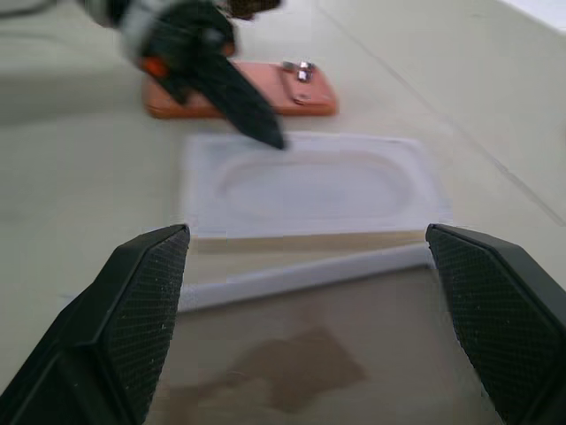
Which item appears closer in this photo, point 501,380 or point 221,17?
point 501,380

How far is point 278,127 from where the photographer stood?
0.245m

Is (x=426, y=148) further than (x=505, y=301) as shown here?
Yes

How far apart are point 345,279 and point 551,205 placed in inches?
7.65

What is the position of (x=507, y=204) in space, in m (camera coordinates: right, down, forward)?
(0.172, -0.006, 0.260)

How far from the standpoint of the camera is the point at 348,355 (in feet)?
0.528

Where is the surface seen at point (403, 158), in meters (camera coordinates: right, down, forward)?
(0.099, -0.042, 0.276)

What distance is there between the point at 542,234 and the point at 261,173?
0.203 metres

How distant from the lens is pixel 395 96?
350mm

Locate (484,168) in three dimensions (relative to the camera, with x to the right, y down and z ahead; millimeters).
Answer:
(170, -36, 286)

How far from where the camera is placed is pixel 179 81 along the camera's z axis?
23.4 centimetres

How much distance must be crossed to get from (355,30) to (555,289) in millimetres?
466

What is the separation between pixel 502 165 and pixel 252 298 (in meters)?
0.249

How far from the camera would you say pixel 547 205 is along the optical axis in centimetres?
26.6

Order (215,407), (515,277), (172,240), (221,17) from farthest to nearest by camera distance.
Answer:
(221,17) > (215,407) > (172,240) > (515,277)

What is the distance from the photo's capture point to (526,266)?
69 millimetres

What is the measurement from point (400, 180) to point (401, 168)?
15 millimetres

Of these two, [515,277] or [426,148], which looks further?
[426,148]

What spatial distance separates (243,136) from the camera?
0.873 feet

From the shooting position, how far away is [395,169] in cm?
26.5

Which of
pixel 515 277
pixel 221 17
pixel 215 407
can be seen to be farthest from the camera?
pixel 221 17

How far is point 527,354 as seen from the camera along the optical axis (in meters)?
0.061
